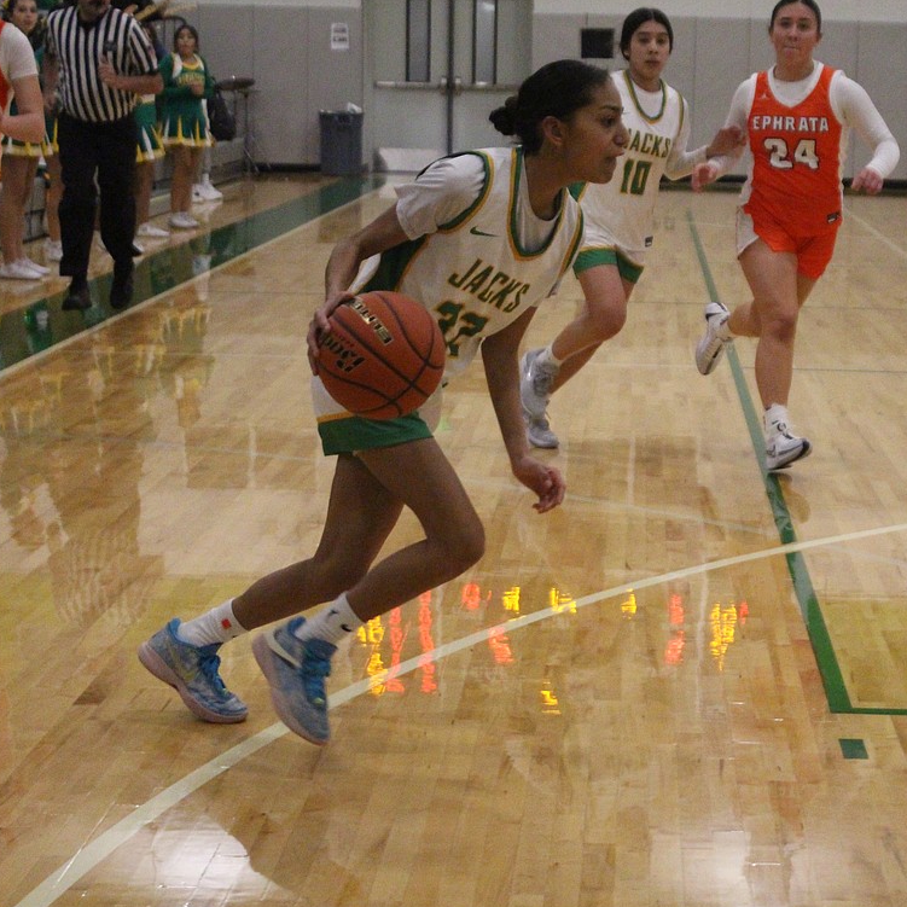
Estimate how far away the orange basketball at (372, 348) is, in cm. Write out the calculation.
Endpoints: (316, 356), (445, 356)
True size ≈ 24.0 cm
Apparent size = 445 - 316 = 129 px
Focal length ≈ 1570 px
Depth = focal length * true size / apparent size = 1570 * 24.0 / 129 = 292.1 cm
